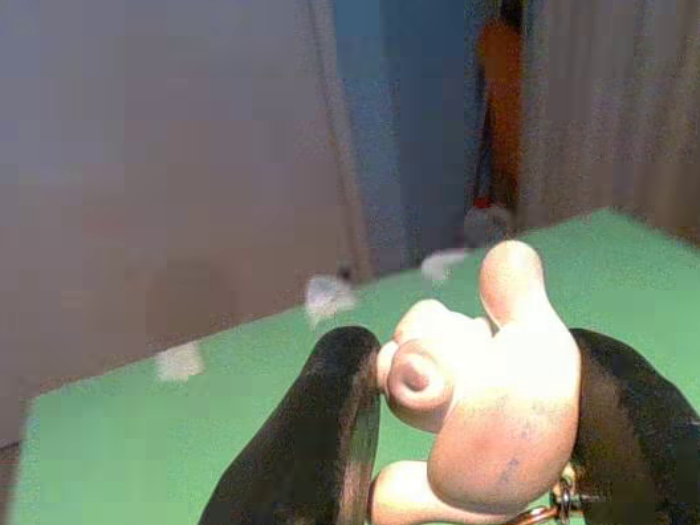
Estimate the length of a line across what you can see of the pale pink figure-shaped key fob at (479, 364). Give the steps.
Physical size ≈ 4.3 cm
Edges: (469, 524), (486, 258)
Size in the image = sqrt((486 - 469)^2 + (524 - 258)^2) = 267 px
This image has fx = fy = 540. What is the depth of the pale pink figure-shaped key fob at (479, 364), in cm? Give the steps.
Distance = focal length * physical size / size in the image = 540 * 4.3 / 267 = 8.7 cm
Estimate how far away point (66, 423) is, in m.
0.404
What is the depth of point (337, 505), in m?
0.060
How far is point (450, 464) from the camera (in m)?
0.082
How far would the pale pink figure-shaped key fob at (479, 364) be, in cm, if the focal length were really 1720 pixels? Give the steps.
Distance = focal length * physical size / size in the image = 1720 * 4.3 / 267 = 27.7 cm
